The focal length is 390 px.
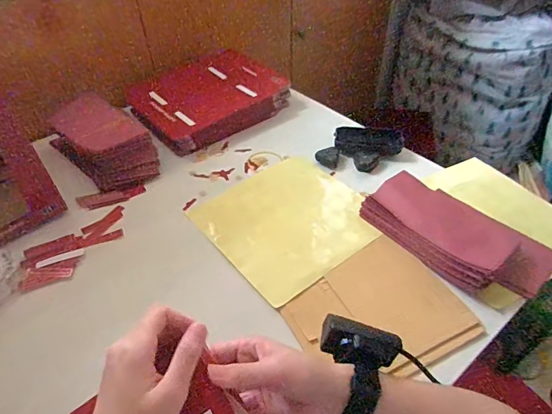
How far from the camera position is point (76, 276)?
0.486 m

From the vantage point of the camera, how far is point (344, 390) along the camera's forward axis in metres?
0.311

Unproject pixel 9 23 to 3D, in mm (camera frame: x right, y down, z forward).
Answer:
(-427, -290, 629)

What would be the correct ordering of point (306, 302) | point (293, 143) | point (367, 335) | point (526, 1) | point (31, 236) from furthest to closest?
point (526, 1), point (293, 143), point (31, 236), point (306, 302), point (367, 335)

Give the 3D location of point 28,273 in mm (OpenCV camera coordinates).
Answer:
(-318, 86, 480)

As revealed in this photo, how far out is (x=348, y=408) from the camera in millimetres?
311

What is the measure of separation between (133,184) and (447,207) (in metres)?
0.471

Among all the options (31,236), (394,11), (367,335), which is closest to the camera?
(367,335)

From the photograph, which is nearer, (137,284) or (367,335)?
(367,335)

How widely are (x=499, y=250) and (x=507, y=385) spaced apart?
0.367 meters

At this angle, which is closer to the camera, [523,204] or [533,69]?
[523,204]

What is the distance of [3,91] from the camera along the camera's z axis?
2.044ft

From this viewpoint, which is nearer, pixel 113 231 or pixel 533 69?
pixel 113 231

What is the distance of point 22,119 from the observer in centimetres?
64.8

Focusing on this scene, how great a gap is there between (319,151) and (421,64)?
2.908ft

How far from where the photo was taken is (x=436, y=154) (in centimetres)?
144.1

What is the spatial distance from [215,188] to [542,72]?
113.4 cm

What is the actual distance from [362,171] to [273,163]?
14.6cm

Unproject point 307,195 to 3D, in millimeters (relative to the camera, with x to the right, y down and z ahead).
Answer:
(48, -15, 602)

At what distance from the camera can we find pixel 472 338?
1.411 ft

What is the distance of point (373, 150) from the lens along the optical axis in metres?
0.664

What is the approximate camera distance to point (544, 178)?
138.2cm

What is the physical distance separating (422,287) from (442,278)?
1.20 inches
